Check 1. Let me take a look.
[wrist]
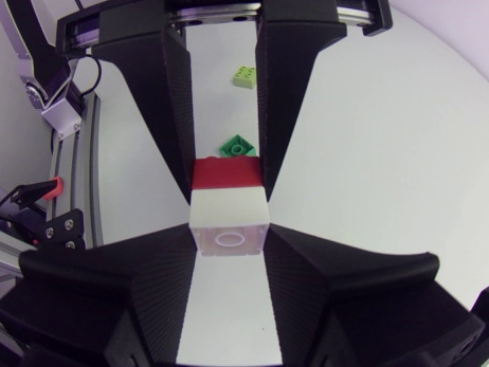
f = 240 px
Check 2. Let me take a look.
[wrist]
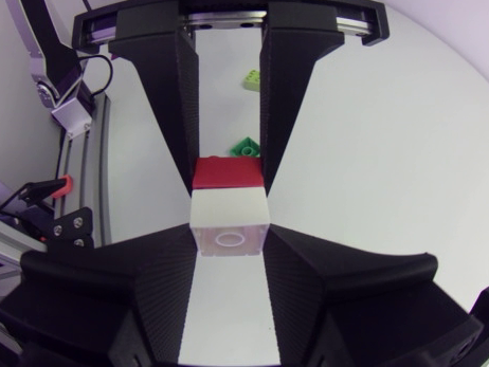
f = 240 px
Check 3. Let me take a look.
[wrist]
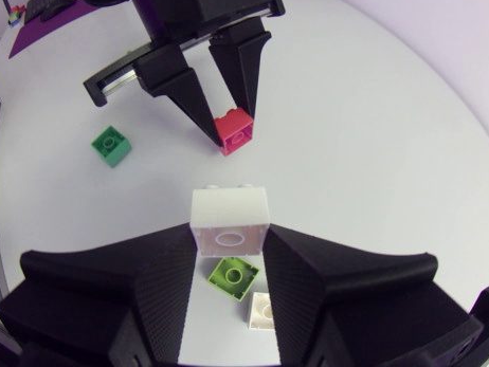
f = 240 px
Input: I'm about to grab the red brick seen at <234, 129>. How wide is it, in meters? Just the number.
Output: 0.032
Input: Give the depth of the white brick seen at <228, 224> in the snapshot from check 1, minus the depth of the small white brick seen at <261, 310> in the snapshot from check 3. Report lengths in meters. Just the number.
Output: -0.064
